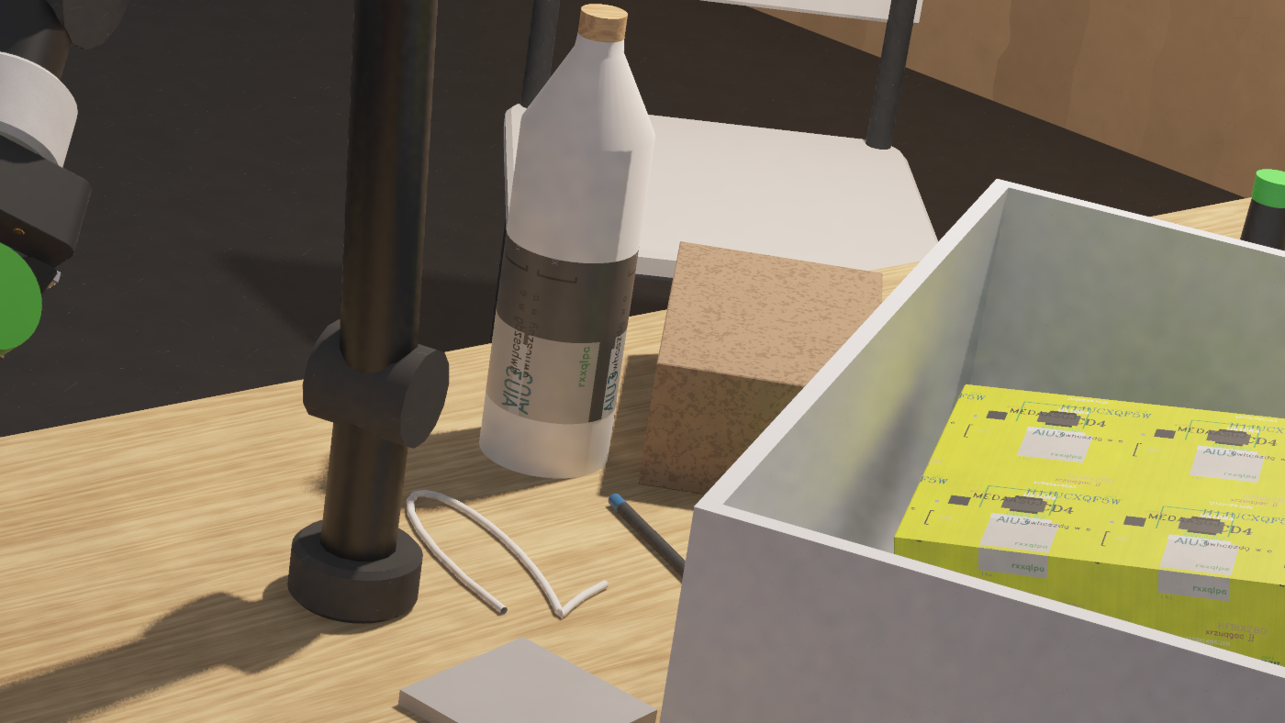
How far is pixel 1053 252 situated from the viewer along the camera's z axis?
80.65 inches

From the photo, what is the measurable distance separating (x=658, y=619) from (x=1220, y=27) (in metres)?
3.130

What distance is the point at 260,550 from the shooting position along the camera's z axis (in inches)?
74.75

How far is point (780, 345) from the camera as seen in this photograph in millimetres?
2082

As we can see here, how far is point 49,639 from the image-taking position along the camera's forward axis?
176.3 centimetres

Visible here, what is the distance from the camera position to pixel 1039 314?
2.066m

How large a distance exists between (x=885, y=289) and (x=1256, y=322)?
489 mm

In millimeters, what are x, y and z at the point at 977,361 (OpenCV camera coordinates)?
(228, 0, 2093)

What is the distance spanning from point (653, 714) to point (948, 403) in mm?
384

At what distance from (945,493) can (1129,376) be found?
287mm

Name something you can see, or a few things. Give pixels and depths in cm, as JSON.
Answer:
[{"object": "bottle", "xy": [569, 261], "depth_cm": 199.0}, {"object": "box", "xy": [741, 353], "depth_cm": 205.9}]

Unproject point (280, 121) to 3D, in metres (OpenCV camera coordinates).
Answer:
(-0.534, -0.354, 4.549)

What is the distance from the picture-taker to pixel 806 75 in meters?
5.113

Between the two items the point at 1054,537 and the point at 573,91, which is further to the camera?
the point at 573,91

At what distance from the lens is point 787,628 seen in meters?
1.534

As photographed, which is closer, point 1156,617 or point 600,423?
point 1156,617

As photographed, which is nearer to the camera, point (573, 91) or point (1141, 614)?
point (1141, 614)

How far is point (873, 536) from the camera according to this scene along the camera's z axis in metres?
1.922
